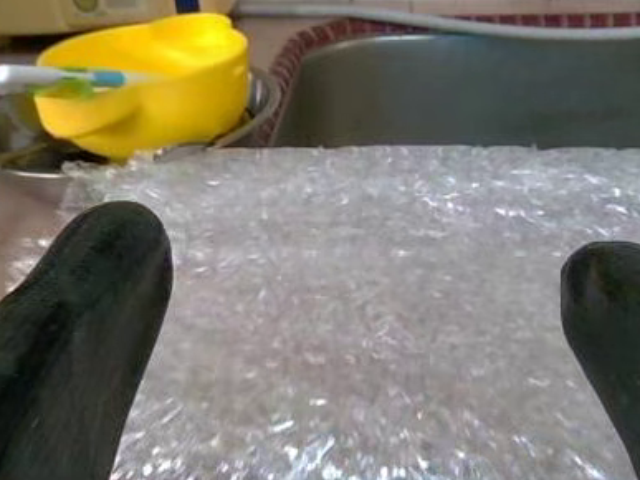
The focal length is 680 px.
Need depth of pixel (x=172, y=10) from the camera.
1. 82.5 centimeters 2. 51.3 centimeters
2.
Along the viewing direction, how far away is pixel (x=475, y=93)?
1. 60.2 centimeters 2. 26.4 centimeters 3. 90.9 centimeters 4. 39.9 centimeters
1.
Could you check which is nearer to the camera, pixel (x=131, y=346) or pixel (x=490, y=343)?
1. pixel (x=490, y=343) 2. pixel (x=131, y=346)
2.
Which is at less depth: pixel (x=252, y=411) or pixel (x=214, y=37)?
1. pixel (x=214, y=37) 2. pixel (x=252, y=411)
2.
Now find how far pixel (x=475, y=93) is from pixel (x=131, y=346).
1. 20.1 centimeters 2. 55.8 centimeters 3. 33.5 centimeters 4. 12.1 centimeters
2.
